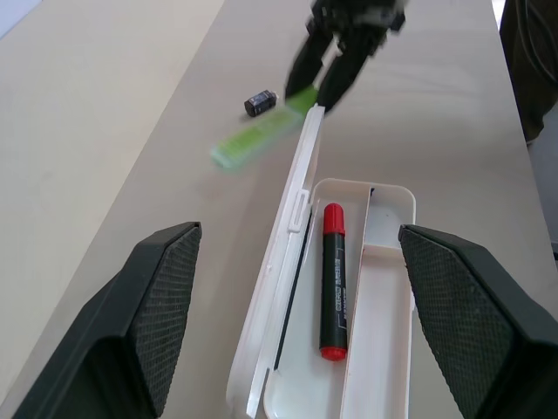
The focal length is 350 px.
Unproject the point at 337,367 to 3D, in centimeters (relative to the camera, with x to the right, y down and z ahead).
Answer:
(4.0, 10.5, 22.9)

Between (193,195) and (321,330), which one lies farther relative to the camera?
(193,195)

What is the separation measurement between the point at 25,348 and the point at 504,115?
48.5cm

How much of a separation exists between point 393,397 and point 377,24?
24.4cm

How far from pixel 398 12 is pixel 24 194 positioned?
1.248ft

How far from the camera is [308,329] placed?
24.6cm

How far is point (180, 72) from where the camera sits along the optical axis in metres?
0.445

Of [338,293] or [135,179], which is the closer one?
[338,293]

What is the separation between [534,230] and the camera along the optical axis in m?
0.269

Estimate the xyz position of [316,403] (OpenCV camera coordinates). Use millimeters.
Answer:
(24, 124, 218)

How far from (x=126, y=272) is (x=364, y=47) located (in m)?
0.228

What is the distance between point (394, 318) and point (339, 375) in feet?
0.184

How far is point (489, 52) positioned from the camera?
406 mm

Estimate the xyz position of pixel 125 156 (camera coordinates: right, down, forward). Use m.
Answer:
(-0.167, -0.059, 0.372)

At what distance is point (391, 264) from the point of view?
26.5 cm

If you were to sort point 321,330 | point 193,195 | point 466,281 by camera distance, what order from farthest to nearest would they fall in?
point 193,195 > point 321,330 > point 466,281

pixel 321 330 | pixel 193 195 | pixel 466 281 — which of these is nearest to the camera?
pixel 466 281

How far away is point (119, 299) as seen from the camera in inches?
2.46

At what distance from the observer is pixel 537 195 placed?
0.290 meters

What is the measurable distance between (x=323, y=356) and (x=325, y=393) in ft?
0.073

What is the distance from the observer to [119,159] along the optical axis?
1.216ft

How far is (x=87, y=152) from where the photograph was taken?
0.377 metres
